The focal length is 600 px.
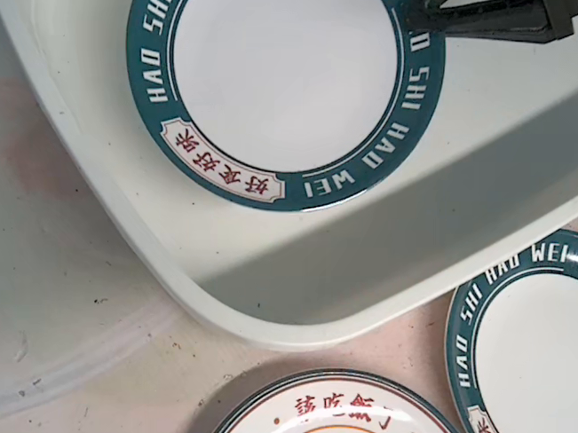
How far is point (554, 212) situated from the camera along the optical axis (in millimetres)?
322

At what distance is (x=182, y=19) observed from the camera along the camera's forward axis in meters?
0.363

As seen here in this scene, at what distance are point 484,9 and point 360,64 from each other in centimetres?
7.7

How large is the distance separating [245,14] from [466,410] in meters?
0.256

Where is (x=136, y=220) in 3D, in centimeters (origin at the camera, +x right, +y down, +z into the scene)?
(-6.8, 0.4, 26.4)

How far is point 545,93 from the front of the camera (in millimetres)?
469

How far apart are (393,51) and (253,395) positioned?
0.673 ft

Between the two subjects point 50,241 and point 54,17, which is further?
point 54,17

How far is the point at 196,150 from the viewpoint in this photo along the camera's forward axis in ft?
1.116

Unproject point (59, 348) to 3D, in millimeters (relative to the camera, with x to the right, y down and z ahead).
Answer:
(-125, 69, 319)

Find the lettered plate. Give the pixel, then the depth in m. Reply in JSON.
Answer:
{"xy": [283, 50], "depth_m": 0.370}

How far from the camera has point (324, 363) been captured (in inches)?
13.81

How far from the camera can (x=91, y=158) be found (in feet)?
0.889

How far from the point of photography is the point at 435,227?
1.307 ft

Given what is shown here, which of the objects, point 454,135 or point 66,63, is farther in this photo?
point 454,135

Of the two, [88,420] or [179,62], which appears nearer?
[88,420]

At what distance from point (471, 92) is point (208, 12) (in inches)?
7.93

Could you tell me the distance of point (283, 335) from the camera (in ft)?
0.850
